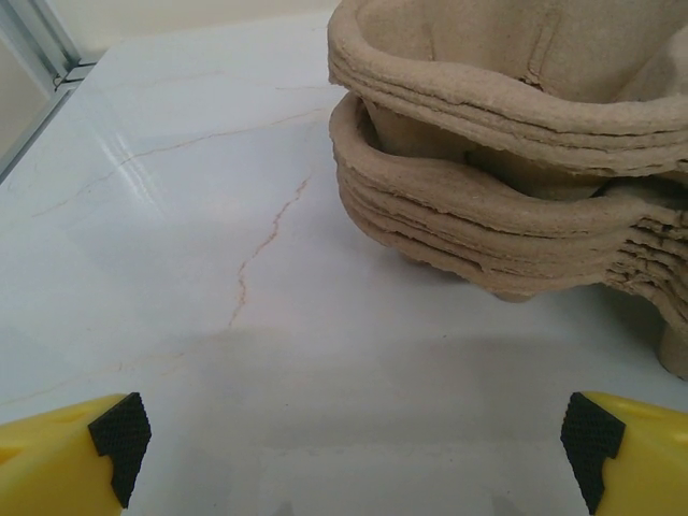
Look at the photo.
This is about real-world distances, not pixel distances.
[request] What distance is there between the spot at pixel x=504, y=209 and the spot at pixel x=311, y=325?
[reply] 3.8in
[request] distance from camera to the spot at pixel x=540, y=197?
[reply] 4.4in
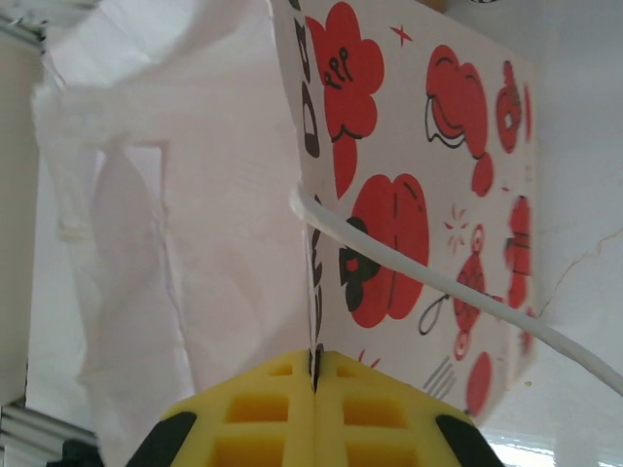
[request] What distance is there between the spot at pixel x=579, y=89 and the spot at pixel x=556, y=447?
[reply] 11.4in
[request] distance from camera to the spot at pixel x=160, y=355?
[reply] 19.8in
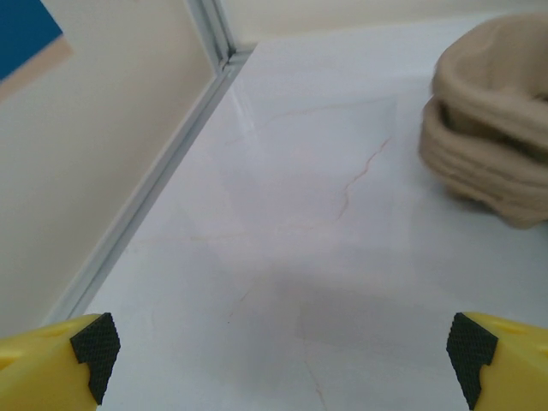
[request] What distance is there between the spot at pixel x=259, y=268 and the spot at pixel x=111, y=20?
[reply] 12.6in
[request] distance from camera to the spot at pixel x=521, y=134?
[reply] 6.1in
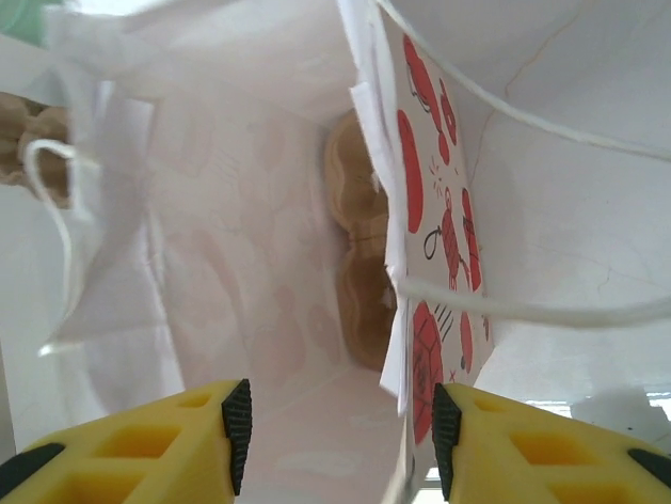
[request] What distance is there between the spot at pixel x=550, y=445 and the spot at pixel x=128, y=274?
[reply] 7.1in
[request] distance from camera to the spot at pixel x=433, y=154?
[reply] 8.2in
